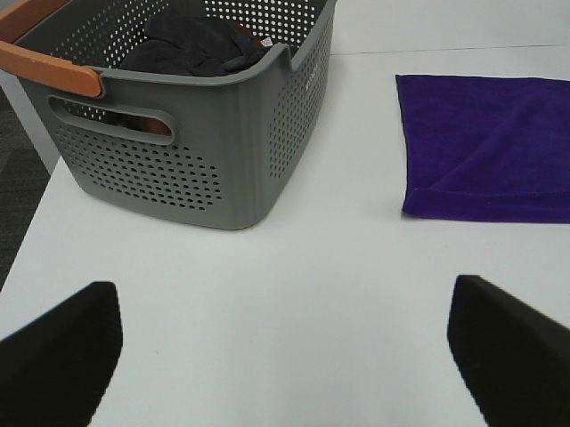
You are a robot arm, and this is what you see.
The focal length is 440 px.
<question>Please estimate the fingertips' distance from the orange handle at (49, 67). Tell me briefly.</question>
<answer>30.2 centimetres.</answer>
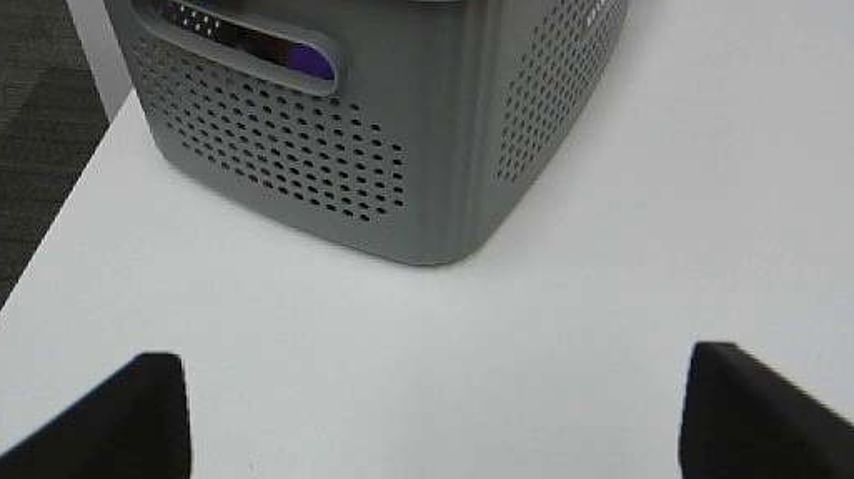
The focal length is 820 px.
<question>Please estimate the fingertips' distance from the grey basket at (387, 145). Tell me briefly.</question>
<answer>27.9 centimetres.</answer>
